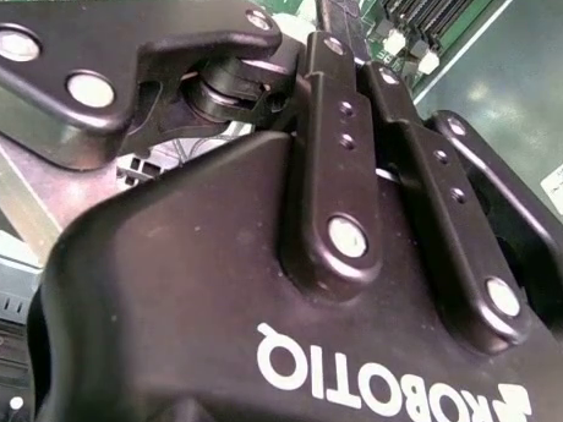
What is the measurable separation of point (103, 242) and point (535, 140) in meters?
0.169

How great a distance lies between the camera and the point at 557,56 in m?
0.181

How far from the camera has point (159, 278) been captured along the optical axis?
0.179 ft

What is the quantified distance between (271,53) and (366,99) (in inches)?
0.97

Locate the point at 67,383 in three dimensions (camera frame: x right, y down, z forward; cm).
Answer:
(-2.1, 1.7, 4.9)

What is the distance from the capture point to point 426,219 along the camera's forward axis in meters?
0.082

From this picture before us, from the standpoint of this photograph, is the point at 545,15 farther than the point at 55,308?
Yes

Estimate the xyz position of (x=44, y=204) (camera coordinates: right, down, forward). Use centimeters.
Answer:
(-3.2, -0.1, 6.5)

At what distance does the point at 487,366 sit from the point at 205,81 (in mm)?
76

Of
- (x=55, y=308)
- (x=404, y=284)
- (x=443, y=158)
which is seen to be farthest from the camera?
(x=443, y=158)

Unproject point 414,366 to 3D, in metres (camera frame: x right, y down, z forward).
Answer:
(0.017, 0.020, 0.064)

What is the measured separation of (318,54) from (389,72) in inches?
0.92

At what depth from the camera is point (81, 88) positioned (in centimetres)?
6.7

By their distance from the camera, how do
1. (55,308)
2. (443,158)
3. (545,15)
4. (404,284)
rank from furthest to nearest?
(545,15) > (443,158) > (404,284) > (55,308)

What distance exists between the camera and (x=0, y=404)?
249 mm

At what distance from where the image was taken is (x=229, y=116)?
0.108 m

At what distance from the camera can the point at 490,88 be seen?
20.9 cm

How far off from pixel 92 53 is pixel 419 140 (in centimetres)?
6.1

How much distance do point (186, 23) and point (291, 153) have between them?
0.114 feet

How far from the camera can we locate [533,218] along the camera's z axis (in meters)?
0.100

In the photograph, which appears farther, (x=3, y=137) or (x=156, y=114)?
(x=156, y=114)

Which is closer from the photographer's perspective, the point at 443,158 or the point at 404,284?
the point at 404,284

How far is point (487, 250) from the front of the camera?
0.078 meters
